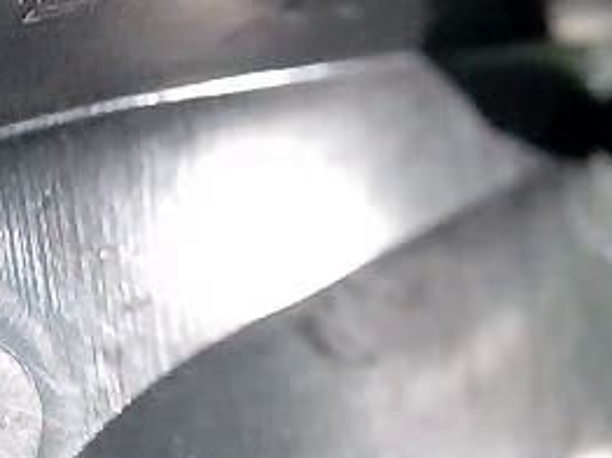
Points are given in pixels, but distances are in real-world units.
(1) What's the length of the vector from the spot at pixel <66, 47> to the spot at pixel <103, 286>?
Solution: 2.5 centimetres
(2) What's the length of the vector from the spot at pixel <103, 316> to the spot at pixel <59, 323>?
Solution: 0.5 centimetres
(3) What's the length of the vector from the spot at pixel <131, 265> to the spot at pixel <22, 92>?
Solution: 2.1 centimetres
